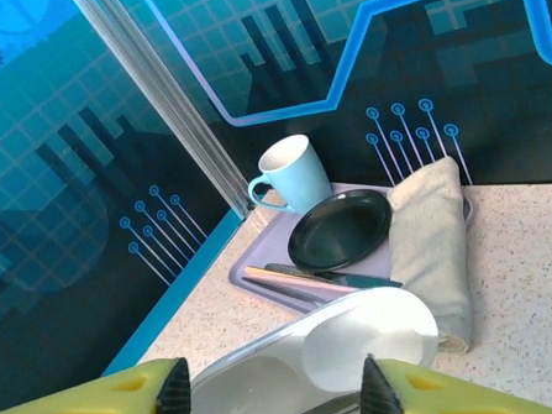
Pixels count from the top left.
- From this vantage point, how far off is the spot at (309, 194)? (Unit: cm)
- about 71.2 cm
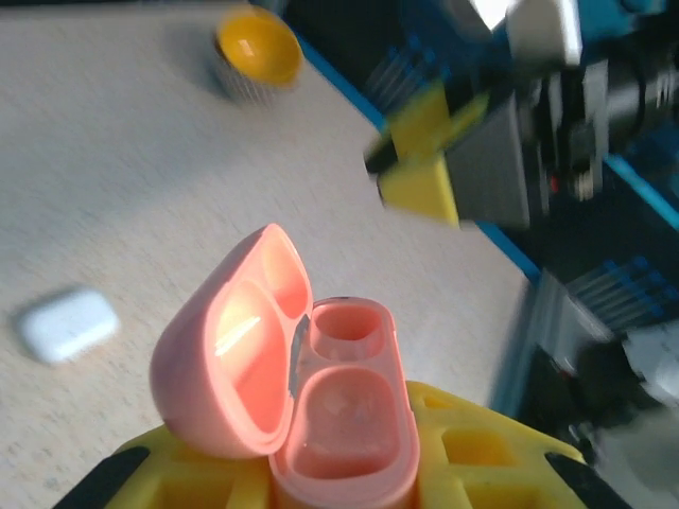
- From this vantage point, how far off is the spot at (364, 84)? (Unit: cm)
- about 78.0 cm
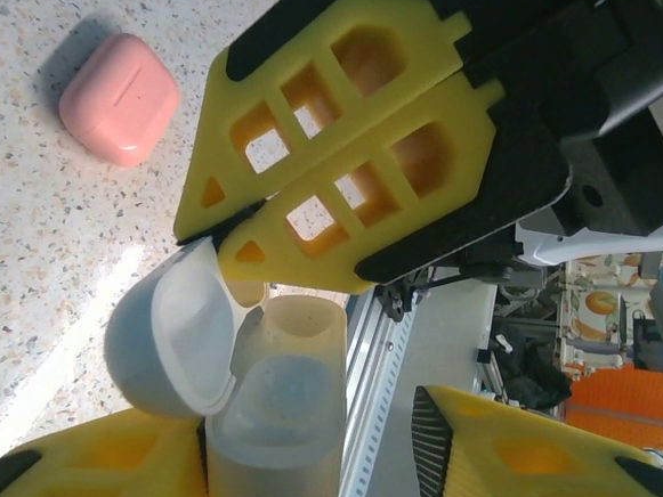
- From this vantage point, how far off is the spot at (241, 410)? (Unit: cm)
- about 7.0 cm
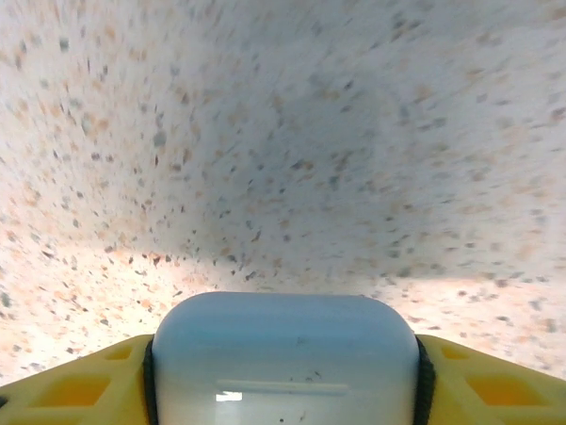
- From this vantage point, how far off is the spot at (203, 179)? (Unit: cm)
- about 11.4 cm
